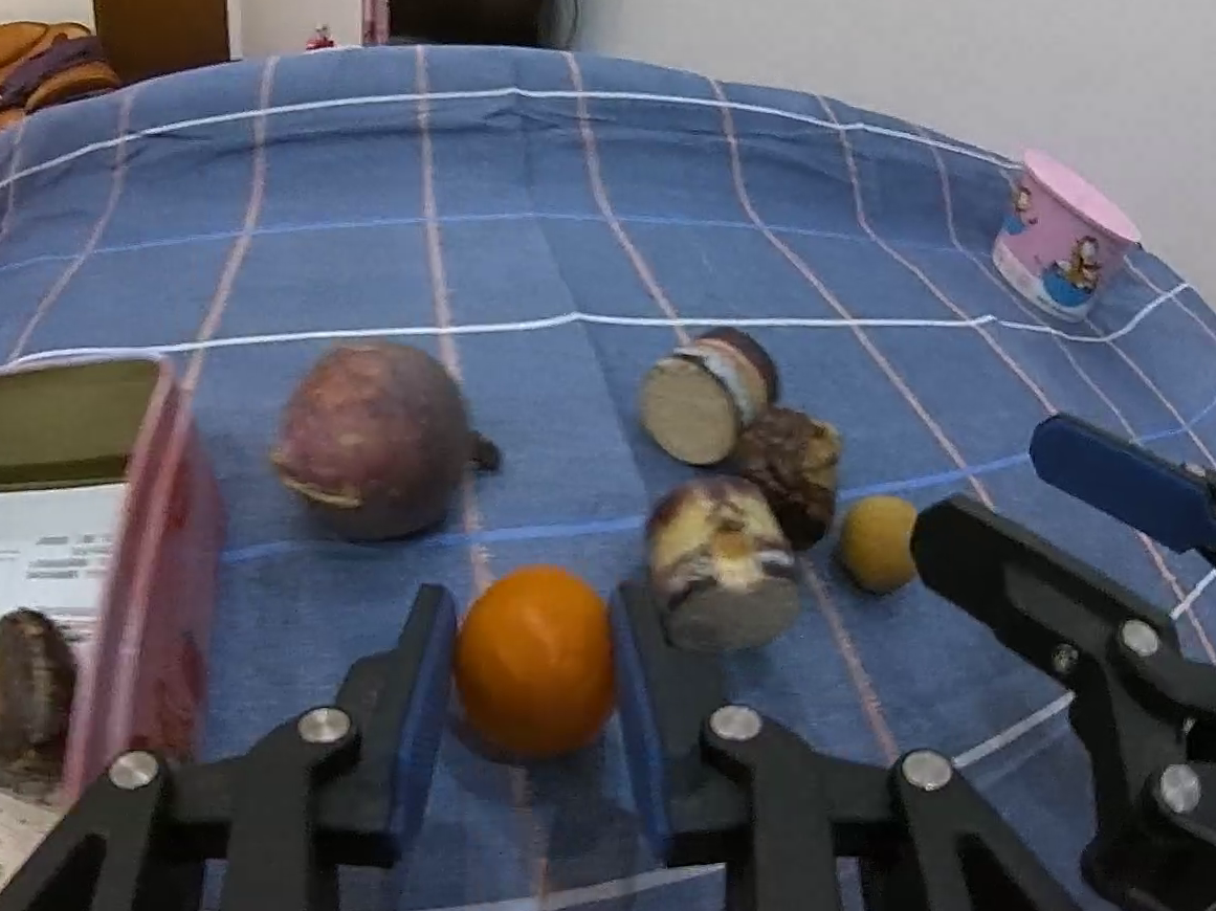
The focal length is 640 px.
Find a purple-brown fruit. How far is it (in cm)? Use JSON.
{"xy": [377, 446], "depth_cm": 13.4}
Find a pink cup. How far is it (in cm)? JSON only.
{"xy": [1063, 238], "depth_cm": 28.7}
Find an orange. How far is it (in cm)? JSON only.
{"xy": [534, 649], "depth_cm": 11.1}
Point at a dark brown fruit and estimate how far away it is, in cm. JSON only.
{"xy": [790, 456], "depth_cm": 15.7}
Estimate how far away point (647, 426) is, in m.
0.194
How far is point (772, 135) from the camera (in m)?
0.341
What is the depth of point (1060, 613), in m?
0.072
